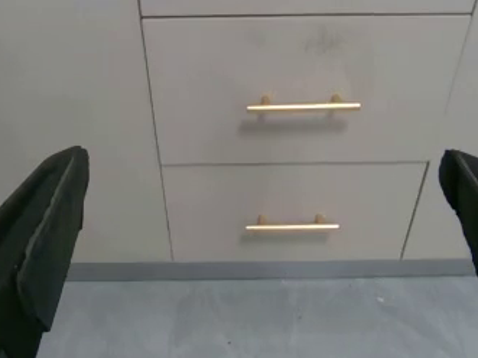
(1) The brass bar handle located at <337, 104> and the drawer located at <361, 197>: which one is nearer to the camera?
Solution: brass bar handle
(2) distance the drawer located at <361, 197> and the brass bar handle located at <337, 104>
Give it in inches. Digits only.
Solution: 7
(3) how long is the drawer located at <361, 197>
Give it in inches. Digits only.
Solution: 16
